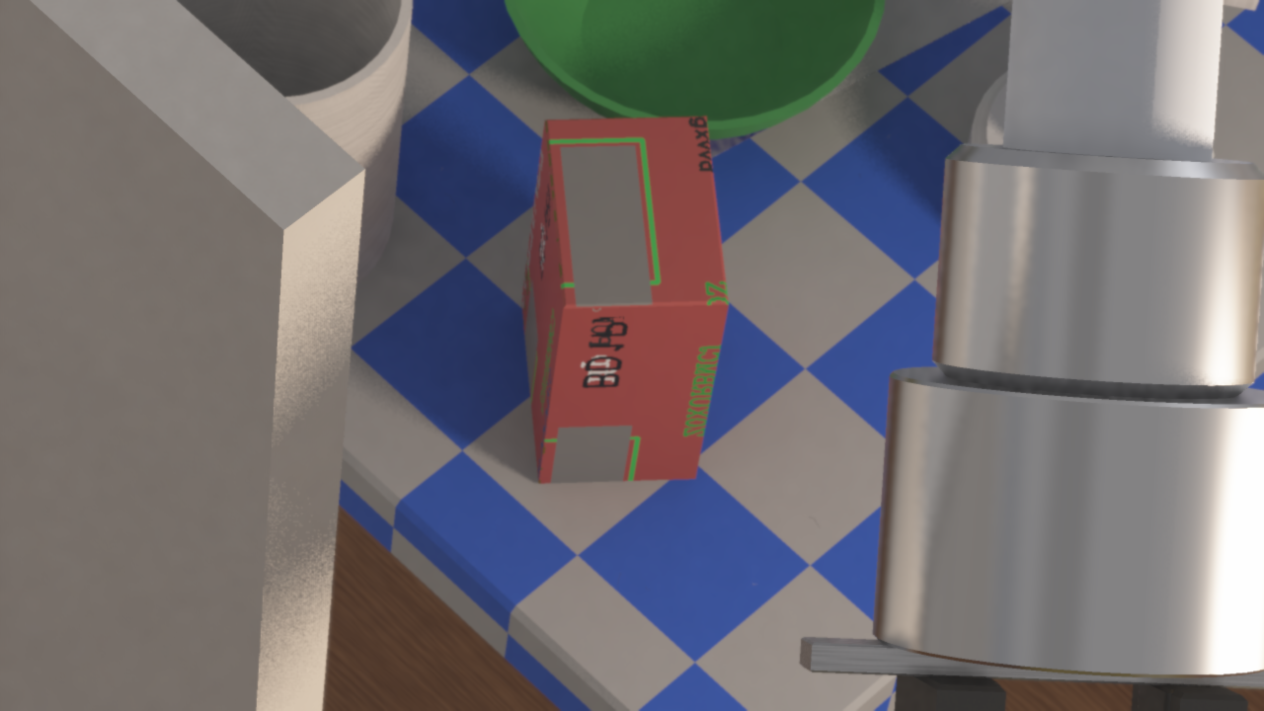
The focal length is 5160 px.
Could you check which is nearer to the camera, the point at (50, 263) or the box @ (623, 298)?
point at (50, 263)
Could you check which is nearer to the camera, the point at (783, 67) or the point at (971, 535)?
point at (971, 535)
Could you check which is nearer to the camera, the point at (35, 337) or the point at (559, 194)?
point at (35, 337)
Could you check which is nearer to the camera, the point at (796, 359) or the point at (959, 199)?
point at (959, 199)
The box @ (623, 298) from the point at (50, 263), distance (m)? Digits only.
0.41
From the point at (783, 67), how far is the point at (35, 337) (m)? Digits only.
0.55
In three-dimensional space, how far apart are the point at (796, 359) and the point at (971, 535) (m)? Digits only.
0.50
